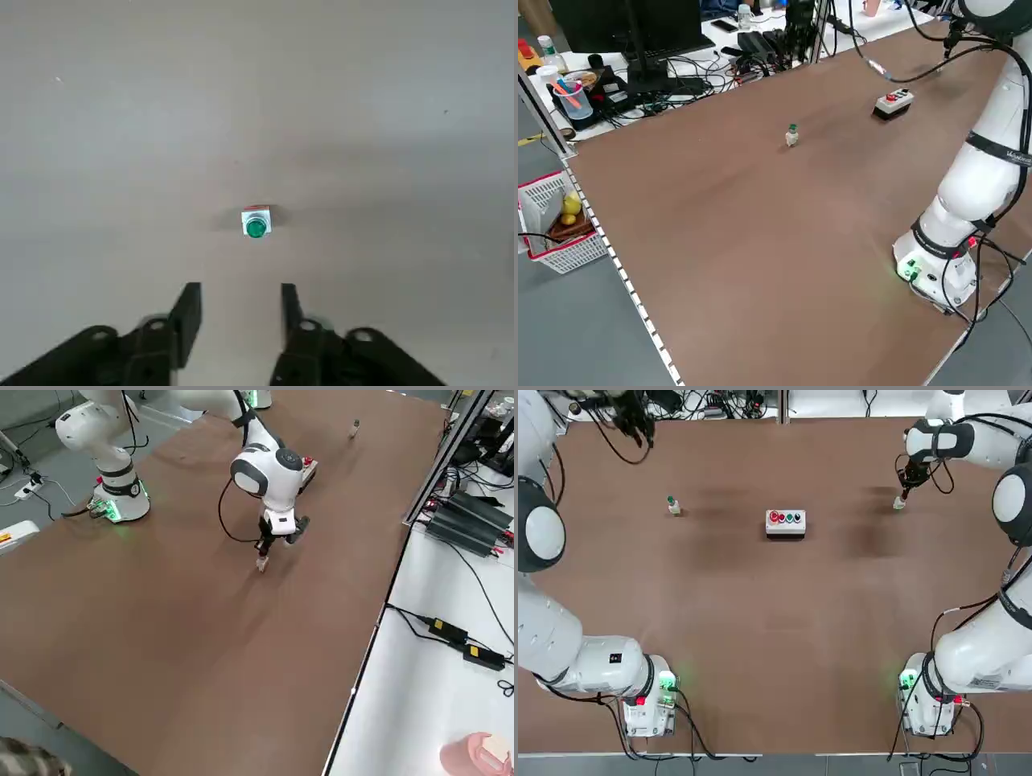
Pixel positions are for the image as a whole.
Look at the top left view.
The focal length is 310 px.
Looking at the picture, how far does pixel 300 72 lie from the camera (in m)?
0.42

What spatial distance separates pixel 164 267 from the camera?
47.1cm

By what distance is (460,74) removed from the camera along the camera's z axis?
0.42 metres

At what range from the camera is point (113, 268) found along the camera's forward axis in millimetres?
471

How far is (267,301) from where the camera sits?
0.48 metres

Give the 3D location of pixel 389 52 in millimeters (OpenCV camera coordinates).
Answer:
(175, -193, 413)

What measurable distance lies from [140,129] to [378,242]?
381 mm

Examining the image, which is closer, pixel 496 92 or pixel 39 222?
pixel 496 92

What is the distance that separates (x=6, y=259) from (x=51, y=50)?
31.4cm

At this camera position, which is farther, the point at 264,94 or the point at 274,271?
the point at 274,271

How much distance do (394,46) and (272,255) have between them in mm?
334

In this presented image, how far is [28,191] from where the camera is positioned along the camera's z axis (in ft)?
1.47

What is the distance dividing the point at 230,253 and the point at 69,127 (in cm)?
29.0

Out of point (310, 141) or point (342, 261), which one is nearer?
point (310, 141)

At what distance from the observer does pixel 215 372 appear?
50.3cm

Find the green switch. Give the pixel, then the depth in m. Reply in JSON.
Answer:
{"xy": [257, 222], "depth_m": 0.390}

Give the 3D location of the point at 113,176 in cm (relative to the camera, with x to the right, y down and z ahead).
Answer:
(-20.7, -3.0, 44.5)

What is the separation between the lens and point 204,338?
1.614 ft
